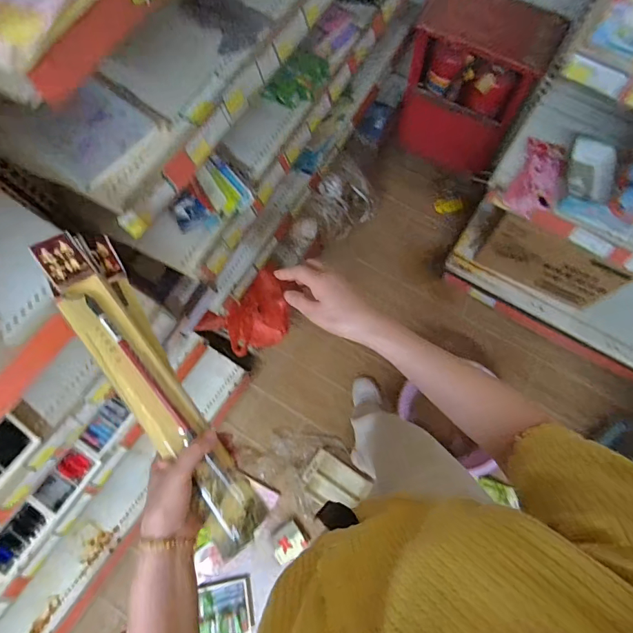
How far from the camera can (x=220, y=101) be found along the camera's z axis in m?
0.674

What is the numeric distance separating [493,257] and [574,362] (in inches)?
18.35

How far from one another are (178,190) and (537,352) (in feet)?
4.223

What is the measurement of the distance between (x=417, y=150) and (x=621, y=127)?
0.743 metres

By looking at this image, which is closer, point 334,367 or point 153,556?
point 153,556

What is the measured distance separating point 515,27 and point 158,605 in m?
1.479

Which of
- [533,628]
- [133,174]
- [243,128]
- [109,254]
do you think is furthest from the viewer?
[243,128]

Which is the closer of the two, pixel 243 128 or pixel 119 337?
pixel 119 337

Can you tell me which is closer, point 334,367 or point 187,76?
point 187,76

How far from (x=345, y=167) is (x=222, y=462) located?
1.152 meters

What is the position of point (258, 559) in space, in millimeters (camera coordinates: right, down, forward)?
(-166, 720, 1229)

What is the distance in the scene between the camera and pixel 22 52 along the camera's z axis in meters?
0.360

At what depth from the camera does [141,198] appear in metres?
0.626

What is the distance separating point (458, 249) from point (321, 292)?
1073mm

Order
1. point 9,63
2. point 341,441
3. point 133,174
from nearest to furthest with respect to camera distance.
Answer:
1. point 9,63
2. point 133,174
3. point 341,441

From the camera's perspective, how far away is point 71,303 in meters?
0.445

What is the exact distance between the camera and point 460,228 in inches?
60.77

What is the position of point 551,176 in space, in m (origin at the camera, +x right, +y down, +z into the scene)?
(0.595, -0.354, 0.996)

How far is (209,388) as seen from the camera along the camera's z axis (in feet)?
4.359

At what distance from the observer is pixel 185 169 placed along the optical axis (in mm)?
655

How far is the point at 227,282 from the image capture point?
108.5 cm

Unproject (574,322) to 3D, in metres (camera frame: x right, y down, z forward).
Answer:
(0.870, 0.019, 1.324)

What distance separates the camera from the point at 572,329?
1.359 metres
